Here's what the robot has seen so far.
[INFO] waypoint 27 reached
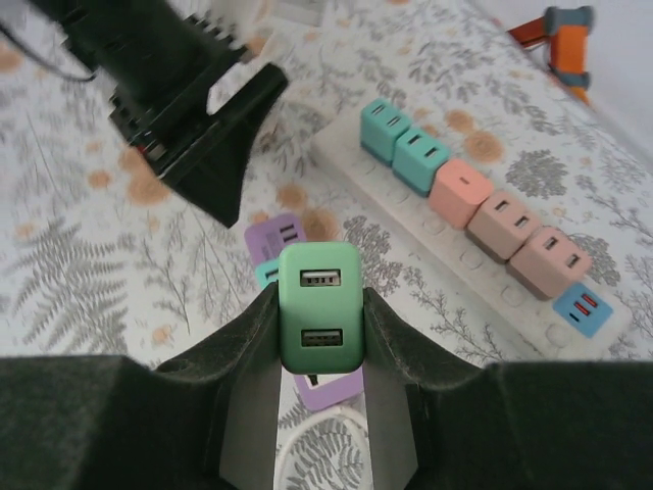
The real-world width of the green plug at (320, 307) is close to 25 mm.
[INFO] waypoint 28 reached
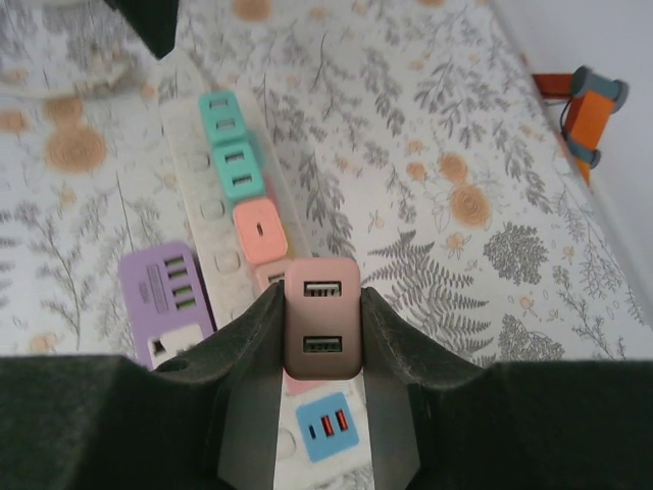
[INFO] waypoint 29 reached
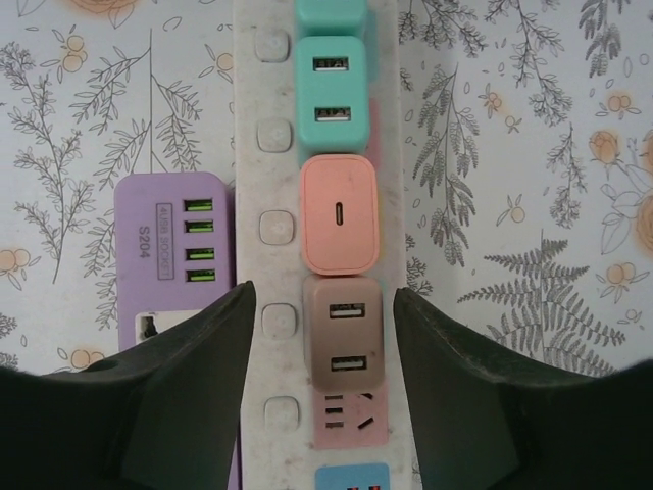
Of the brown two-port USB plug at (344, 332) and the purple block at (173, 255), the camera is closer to the brown two-port USB plug.
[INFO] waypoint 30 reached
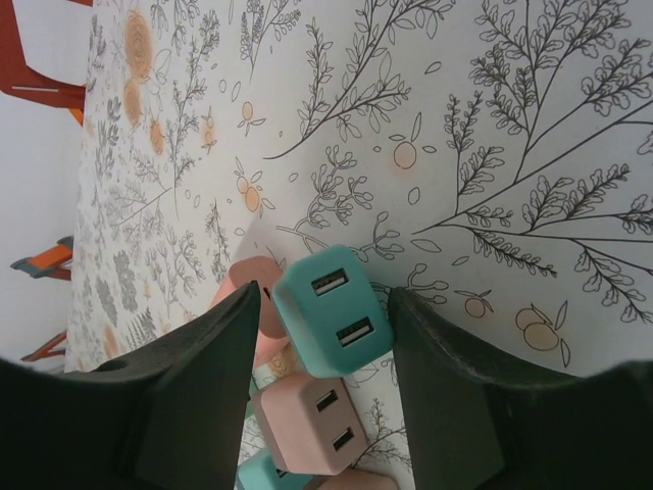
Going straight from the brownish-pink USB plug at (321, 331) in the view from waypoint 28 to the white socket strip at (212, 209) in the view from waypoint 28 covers 194 mm.
